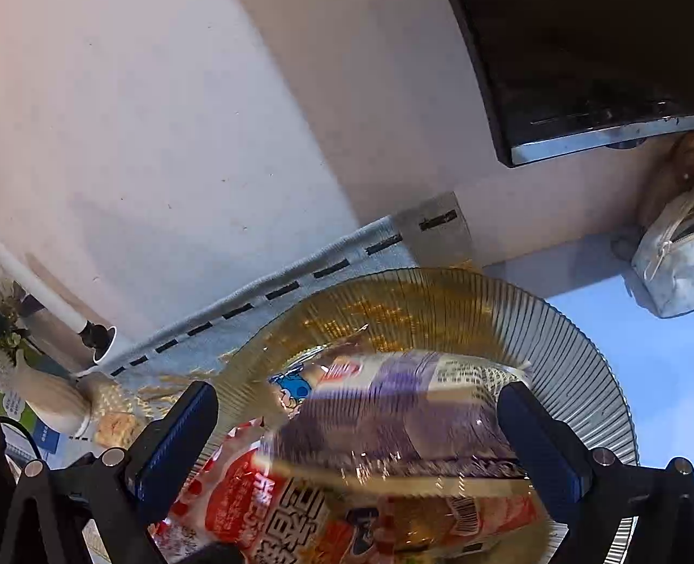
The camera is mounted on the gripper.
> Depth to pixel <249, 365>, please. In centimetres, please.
Approx. 23.8 cm
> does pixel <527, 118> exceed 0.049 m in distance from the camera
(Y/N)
Y
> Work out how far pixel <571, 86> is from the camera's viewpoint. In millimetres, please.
Approx. 80 mm
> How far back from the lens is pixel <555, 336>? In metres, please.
Approx. 0.153 m
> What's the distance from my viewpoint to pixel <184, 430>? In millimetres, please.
Approx. 80 mm
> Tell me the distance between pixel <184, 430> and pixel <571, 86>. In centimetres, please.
Approx. 16.3 cm
